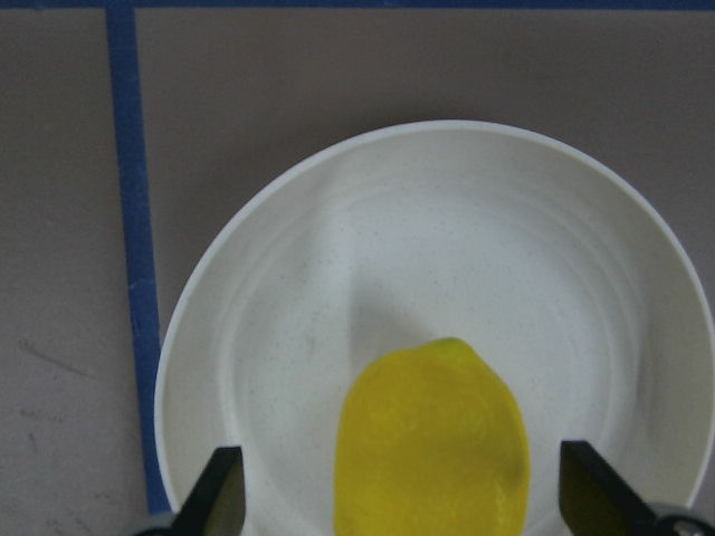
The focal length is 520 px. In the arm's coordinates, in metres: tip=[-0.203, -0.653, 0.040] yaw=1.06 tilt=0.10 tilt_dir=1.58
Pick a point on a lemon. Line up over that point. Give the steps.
Lemon: pixel (435, 437)
Going straight down, the gripper lands at: (389, 434)
Gap right in the image: about 0.015 m
Gap up in the image: about -0.001 m
Image right, in the arm's axes = (cos(yaw), sin(yaw)) = (cos(1.06), sin(1.06)) = (0.489, 0.872)
Image up, in the arm's axes = (-sin(yaw), cos(yaw)) = (-0.872, 0.489)
Move = gap right * image right + gap up * image up = 0.015 * (0.489, 0.872) + (-0.001) * (-0.872, 0.489) = (0.008, 0.013) m
Goal = tip + move = (-0.203, -0.653) + (0.008, 0.013) = (-0.195, -0.640) m
Length of the move = sqrt(0.008^2 + 0.013^2) = 0.015 m
Lined up before the move (within 0.02 m)? 0.015 < 0.02, so yes
